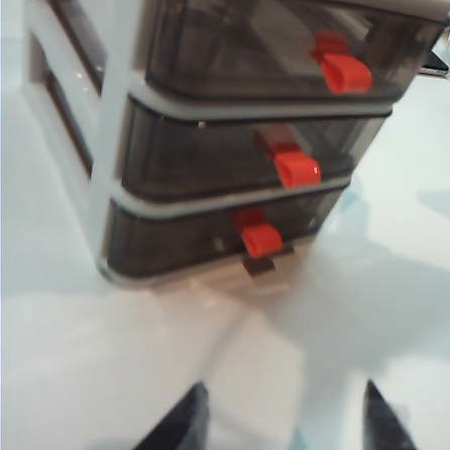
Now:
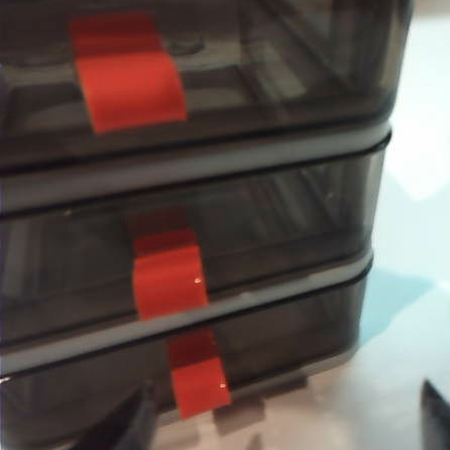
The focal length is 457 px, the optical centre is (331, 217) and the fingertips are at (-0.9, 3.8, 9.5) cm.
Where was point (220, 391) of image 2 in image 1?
[278, 241]
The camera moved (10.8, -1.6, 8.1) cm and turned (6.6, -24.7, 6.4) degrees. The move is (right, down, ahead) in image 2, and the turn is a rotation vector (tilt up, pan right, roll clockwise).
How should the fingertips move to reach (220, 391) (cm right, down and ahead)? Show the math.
Match in image 1: (278, 241)
Lens distortion: small
Without the rotation = (278, 241) rotated by (-6.6, 24.7, -6.4) degrees = (487, 292)
Shift in x = 487 − 220 = 267 px
Pixels from centre = 487 − 331 = 156 px
Depth = (focal length × move right − pixels from centre × move ahead) / shift = (457 × 10.8 − 156 × 8.1) / 267 = (4935.6 − 1263.6) / 267 = 3672 / 267 = 13.8 cm
Right of the camera = (x − centre x) × depth / focal length = (220 − 331) × 13.8 / 457 = -3.4 cm
Down from the camera = (y − centre y) × depth / focal length = (391 − 217) × 13.8 / 457 = 5.3 cm
From the fingertips = (right, down, depth) − fingertips = (-3.4, 5.3, 13.8) − (-0.9, 3.8, 9.5) = (-2.5, 1.5, 4.3) cm
Would the fingertips close on that exact spot? no
